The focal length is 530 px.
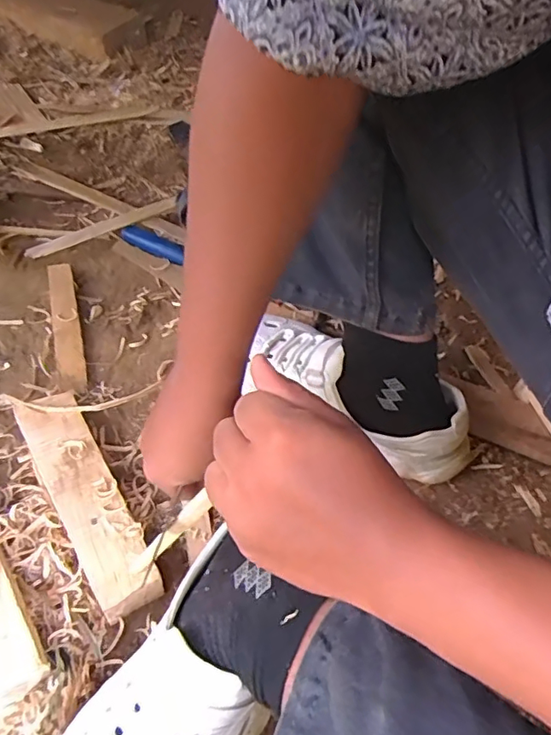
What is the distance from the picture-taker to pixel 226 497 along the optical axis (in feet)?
0.92

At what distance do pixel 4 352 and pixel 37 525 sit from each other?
227 millimetres

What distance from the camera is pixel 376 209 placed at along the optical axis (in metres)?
0.40

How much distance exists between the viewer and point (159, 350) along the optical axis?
2.053ft

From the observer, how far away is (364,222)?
0.41 metres

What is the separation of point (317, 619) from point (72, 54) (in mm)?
1083

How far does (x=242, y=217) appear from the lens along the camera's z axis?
289 millimetres

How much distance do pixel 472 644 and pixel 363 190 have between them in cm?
30.5

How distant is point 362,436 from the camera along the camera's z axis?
0.28 m

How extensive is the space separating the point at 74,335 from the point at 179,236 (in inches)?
7.97

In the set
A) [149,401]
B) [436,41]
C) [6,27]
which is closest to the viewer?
[436,41]

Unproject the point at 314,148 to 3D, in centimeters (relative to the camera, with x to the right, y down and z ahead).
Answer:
(2.0, -11.5, 28.0)

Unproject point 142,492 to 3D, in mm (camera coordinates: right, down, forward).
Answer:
(-128, 120, 513)

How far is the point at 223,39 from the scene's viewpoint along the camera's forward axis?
0.832 feet

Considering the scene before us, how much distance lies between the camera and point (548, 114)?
1.055 feet

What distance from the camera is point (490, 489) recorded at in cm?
54.0

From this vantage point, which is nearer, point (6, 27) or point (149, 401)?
point (149, 401)

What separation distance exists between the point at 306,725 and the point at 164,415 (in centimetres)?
19.8

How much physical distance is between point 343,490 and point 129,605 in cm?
27.4

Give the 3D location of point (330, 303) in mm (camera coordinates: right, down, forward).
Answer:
(48, -56, 467)

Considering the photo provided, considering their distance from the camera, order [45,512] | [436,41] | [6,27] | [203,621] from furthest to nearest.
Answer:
[6,27], [45,512], [203,621], [436,41]

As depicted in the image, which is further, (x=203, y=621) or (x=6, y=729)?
(x=6, y=729)

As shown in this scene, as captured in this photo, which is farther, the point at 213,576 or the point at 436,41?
the point at 213,576
